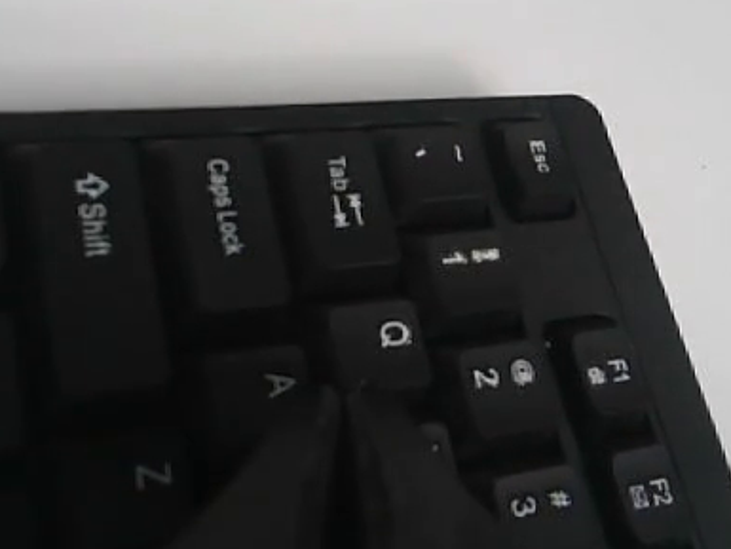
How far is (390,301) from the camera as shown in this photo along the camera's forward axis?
0.14m

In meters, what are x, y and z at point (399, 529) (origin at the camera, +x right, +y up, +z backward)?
(0.003, -0.022, -0.081)

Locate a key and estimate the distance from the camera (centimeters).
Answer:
(276,386), 12.9 centimeters

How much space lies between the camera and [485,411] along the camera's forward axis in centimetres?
14.0

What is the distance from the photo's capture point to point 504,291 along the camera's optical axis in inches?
5.85

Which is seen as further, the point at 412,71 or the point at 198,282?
the point at 412,71

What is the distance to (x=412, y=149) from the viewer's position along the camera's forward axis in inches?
6.00

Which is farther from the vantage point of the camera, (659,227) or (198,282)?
(659,227)

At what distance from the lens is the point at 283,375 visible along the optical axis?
131 mm

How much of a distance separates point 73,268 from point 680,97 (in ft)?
0.49

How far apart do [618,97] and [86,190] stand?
125 millimetres

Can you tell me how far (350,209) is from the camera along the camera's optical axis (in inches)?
5.65

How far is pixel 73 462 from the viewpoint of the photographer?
117mm

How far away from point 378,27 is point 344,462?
0.11 metres

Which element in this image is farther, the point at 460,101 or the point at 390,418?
the point at 460,101

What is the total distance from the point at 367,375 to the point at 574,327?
38 millimetres

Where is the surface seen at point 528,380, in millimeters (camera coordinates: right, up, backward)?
(25, -16, -144)

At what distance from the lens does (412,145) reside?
15.3 centimetres
